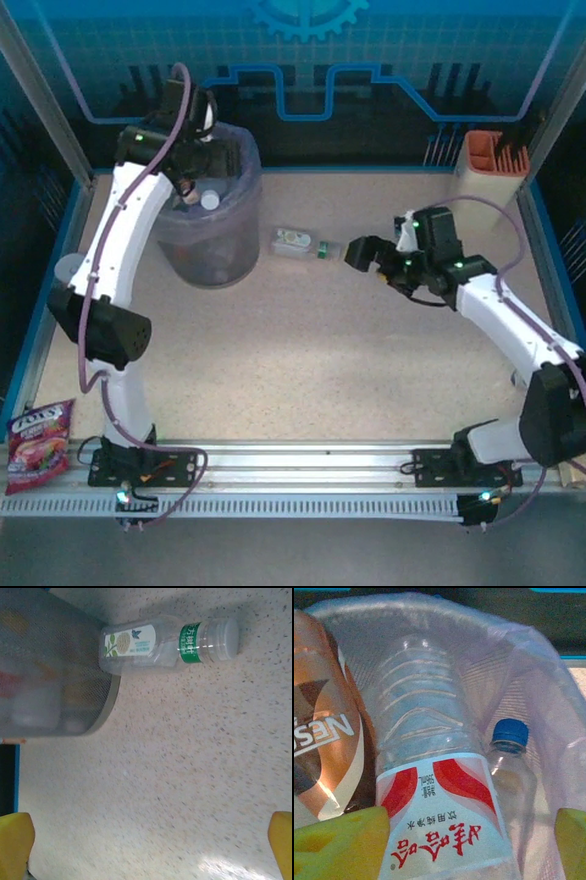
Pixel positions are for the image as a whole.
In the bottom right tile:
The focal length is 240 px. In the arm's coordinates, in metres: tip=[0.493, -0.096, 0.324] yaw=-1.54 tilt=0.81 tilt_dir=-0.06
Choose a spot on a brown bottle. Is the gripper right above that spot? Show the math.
Brown bottle: at (315, 745)
Spot straight below the gripper: (470, 820)
Gap right in the image ≈ -0.074 m
Gap up in the image ≈ 0.033 m
Image right, in the arm's axes = (cos(yaw), sin(yaw)) = (cos(-1.54), sin(-1.54)) = (0.031, -1.000)
Image up, in the arm's axes = (-sin(yaw), cos(yaw)) = (1.000, 0.031)
Move = gap right · image right + gap up · image up = -0.074 · (0.031, -1.000) + 0.033 · (1.000, 0.031) = (0.031, 0.075) m
New position = tip + move = (0.493, -0.096) + (0.031, 0.075) = (0.524, -0.021) m
Distance to move = √(0.031² + 0.075²) = 0.081 m
Lined up (within 0.02 m)? 0.081 ≥ 0.02, so no
